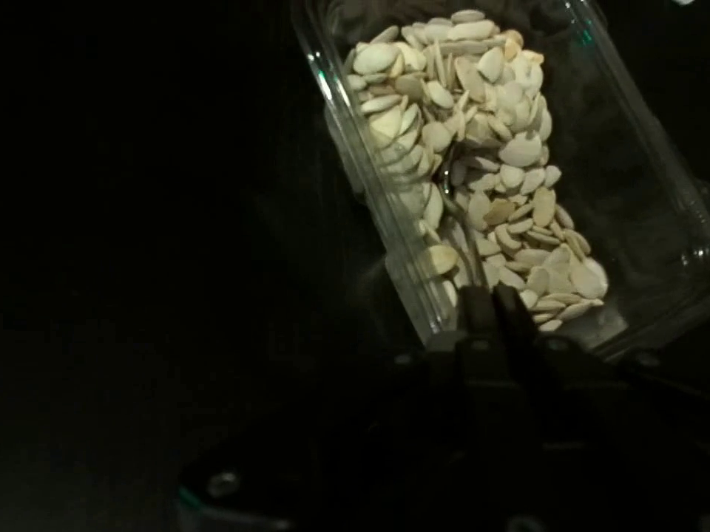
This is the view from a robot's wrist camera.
Question: Okay, how far behind the point at (45,360) does the point at (339,221) sit? Report lengths in m.
Answer: 0.049 m

Question: Give the range difference of the point at (319,366) relative to the point at (234,467). Report lengths in m.
Answer: 0.138 m

Question: Estimate the real-world distance between the point at (234,467) and the point at (2,273). Report lengths in m.
Answer: 0.166 m

Question: Is the point at (319,358) nearer to the point the photo was taken from than the point at (581,376)?
Answer: nope

Question: Give the 3D distance separating the point at (45,360) and the point at (339,221). Report lengths in m.
Answer: 0.128 m

